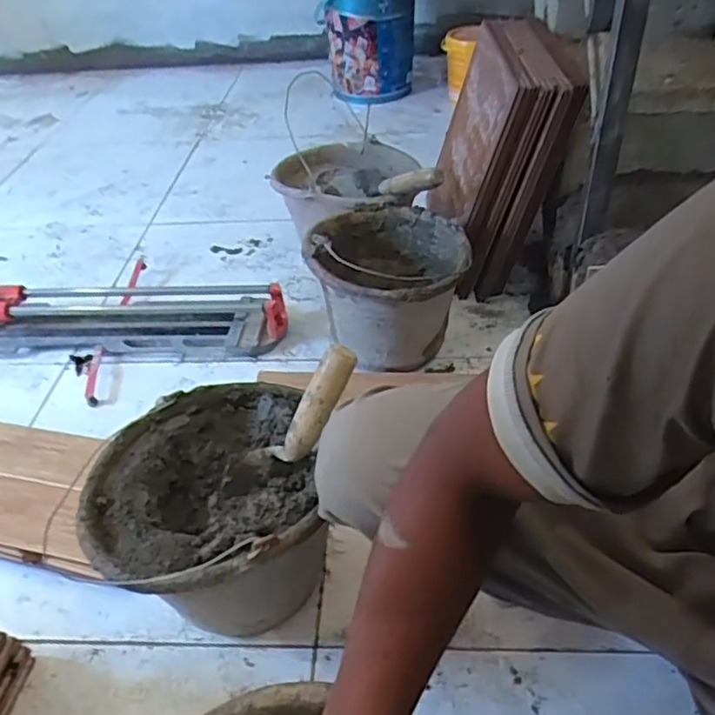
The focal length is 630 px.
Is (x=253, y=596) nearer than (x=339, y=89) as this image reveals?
Yes

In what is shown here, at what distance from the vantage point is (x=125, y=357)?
1.140m

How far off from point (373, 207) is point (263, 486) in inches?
23.73

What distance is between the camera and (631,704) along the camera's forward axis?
2.163ft

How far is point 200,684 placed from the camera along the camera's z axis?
0.698 meters

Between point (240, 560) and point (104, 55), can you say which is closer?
point (240, 560)

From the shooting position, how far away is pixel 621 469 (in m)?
0.308

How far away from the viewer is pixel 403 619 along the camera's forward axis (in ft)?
1.349

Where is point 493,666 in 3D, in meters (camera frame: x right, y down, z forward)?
(0.150, 0.341, 0.698)

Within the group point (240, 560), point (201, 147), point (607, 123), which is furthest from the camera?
point (201, 147)

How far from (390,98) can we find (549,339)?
197.0cm

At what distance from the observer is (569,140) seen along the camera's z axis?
105.9 cm

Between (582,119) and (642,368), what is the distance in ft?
2.959

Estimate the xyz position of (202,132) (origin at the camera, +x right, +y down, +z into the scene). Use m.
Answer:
(-0.469, -0.679, 1.913)

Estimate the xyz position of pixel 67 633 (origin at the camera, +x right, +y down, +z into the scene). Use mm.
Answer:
(-348, 331, 759)

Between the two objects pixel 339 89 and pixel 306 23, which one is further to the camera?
pixel 306 23

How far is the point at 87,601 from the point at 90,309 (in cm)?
55.9

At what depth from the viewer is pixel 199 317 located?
115.1 cm

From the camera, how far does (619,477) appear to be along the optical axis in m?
0.315

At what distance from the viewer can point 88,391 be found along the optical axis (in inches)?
41.98

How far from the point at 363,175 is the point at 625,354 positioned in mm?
1044

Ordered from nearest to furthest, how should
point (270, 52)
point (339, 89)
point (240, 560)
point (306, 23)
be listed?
1. point (240, 560)
2. point (339, 89)
3. point (306, 23)
4. point (270, 52)

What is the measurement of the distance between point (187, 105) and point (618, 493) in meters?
2.275
